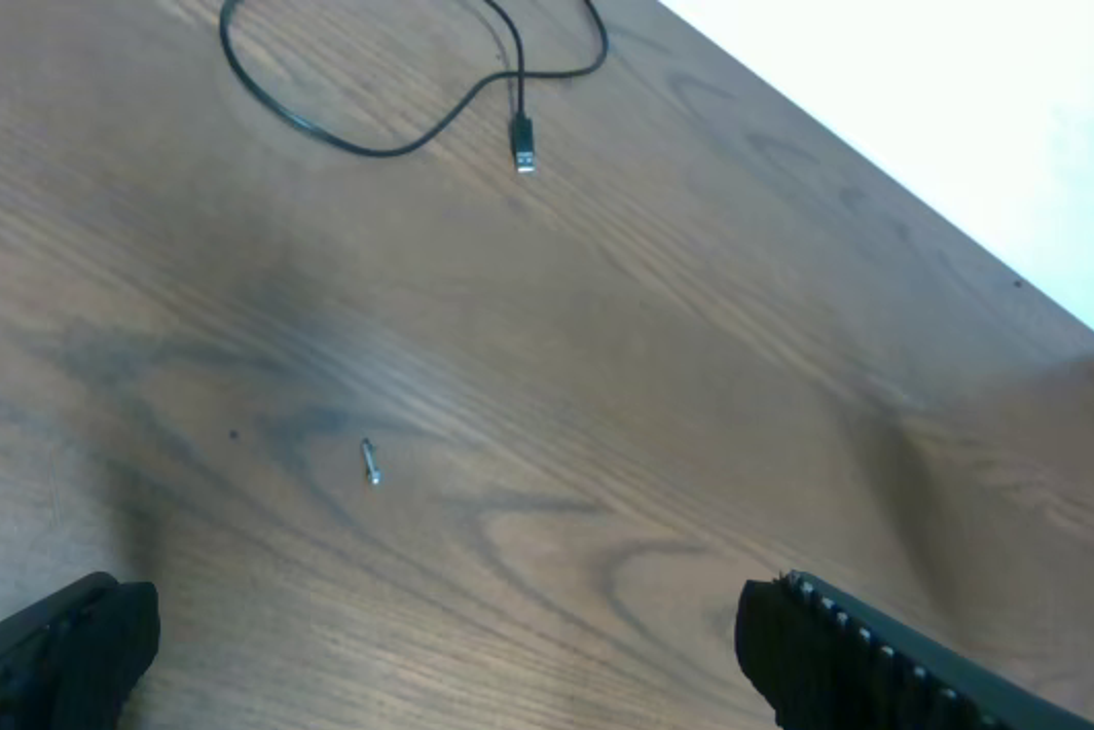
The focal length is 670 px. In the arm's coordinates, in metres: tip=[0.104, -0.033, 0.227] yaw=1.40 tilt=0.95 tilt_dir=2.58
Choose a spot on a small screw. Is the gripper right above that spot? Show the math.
Small screw: at (367, 445)
Going straight down, the gripper lands at: (190, 632)
Gap right in the picture ≈ 0.077 m
Gap up in the picture ≈ 0.095 m
Picture right, in the arm's axes = (cos(yaw), sin(yaw)) = (cos(1.40), sin(1.40)) = (0.170, 0.985)
Picture up, in the arm's axes = (-sin(yaw), cos(yaw)) = (-0.985, 0.170)
Move = gap right · picture right + gap up · picture up = 0.077 · (0.170, 0.985) + 0.095 · (-0.985, 0.170) = (-0.080, 0.092) m
New position = tip + move = (0.104, -0.033) + (-0.080, 0.092) = (0.024, 0.059) m
Length of the move = √((-0.080)² + 0.092²) = 0.122 m
Lined up (within 0.02 m)? 0.122 ≥ 0.02, so no
